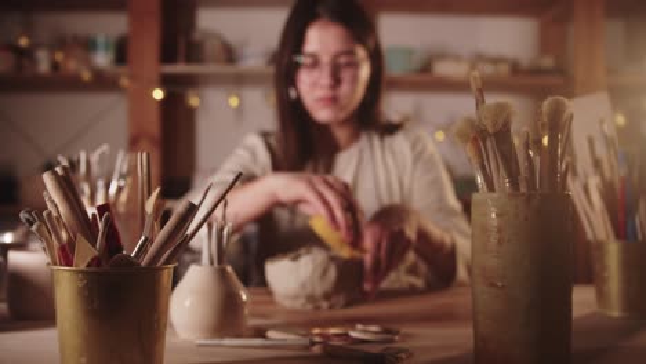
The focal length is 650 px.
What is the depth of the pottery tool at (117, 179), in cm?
104.5
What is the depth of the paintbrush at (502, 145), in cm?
56.2
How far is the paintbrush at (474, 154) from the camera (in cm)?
57.3
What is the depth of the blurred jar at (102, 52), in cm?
287.5
